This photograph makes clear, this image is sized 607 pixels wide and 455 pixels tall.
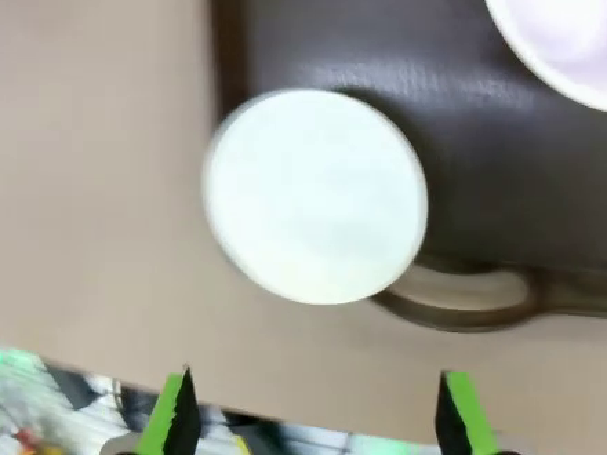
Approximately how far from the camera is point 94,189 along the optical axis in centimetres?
36.6

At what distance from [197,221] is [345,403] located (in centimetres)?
17.2

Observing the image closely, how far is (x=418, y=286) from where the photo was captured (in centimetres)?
30.3

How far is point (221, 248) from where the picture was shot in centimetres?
34.7

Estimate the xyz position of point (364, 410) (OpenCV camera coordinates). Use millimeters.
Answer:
(46, 135, 352)

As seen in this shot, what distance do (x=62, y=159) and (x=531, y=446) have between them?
423 millimetres

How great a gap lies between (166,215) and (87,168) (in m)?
0.078

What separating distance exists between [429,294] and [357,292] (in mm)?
61

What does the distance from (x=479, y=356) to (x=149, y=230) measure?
0.252 metres

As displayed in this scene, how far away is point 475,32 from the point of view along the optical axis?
25.1 centimetres

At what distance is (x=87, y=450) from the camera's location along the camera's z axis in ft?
2.357

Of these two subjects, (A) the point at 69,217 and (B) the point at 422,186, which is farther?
(A) the point at 69,217

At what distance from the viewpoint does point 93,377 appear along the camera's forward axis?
2.141 ft

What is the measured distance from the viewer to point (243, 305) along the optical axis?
1.170 ft

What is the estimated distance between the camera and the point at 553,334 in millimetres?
293

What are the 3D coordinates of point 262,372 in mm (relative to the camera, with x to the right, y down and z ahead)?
(-31, 111, 370)

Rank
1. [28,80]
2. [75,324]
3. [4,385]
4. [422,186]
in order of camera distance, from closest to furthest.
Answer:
1. [422,186]
2. [28,80]
3. [75,324]
4. [4,385]

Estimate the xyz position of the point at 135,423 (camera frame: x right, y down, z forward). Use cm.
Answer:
(-23.4, 27.1, 63.2)

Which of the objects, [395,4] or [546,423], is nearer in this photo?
[395,4]

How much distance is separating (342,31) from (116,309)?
0.933 ft

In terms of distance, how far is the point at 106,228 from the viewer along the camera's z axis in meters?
0.374

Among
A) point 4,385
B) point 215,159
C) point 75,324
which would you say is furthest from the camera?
point 4,385

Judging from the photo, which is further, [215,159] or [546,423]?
[546,423]
